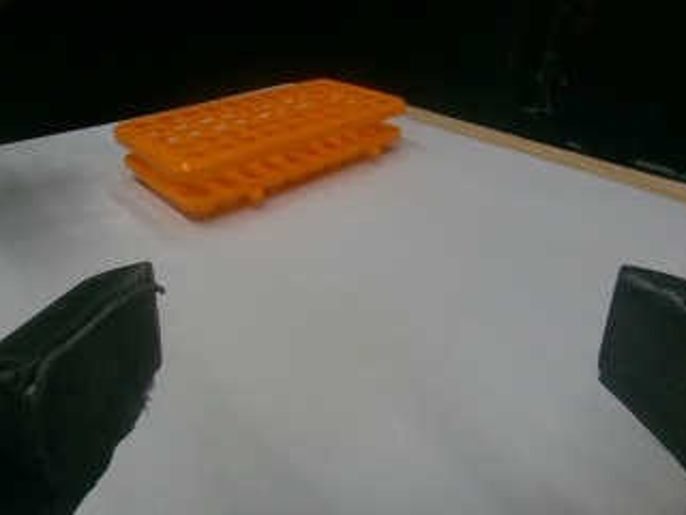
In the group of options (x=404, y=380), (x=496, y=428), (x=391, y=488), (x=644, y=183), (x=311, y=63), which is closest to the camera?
(x=391, y=488)

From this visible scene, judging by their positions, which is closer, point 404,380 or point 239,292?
point 404,380

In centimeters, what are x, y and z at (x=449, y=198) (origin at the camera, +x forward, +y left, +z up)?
(38.6, -8.7, 4.9)

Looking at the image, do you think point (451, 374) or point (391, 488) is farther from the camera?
point (451, 374)

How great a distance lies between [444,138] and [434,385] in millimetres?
340

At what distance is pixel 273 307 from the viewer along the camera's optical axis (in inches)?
10.56

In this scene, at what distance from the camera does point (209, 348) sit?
0.789 feet

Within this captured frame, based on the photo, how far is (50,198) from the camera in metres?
0.374

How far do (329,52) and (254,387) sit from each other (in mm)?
1629

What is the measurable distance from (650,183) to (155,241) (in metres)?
0.462

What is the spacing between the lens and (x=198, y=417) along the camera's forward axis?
0.206 metres

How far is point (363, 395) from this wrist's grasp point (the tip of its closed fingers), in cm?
12.0

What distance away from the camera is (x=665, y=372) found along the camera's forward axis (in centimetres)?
7.5

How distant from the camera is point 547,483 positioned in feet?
0.605

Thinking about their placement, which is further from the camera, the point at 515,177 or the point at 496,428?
the point at 515,177

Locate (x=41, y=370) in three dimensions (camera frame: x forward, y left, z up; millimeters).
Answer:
(57, 38, -14)

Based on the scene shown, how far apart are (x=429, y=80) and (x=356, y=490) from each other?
1.597 m

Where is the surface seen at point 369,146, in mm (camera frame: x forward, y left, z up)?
(434, -25, 103)

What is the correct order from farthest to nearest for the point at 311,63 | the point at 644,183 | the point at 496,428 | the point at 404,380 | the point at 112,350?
the point at 311,63
the point at 644,183
the point at 404,380
the point at 496,428
the point at 112,350

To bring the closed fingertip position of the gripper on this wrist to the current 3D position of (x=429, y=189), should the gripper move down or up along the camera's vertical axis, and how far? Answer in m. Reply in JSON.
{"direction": "up", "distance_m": 0.066}

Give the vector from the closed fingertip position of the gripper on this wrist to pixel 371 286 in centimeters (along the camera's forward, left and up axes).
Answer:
(17.4, -1.2, -0.9)

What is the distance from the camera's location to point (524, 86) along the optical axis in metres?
1.709

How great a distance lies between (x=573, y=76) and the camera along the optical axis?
6.323ft

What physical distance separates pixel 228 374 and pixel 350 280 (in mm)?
99

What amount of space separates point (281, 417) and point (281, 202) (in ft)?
0.669

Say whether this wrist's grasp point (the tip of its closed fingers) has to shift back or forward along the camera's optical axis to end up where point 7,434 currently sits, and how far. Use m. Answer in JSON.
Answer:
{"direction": "back", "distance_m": 0.057}

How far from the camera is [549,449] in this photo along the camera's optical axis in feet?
0.646
